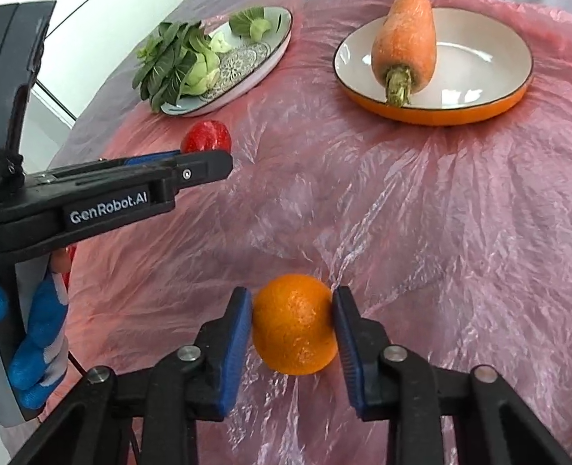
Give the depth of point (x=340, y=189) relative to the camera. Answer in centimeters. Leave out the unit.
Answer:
18.4
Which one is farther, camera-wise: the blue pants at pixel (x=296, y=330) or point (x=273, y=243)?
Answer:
blue pants not visible
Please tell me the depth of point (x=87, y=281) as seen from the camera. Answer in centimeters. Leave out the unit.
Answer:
25.1
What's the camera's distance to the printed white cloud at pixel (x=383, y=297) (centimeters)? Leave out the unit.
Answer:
printed white cloud not visible
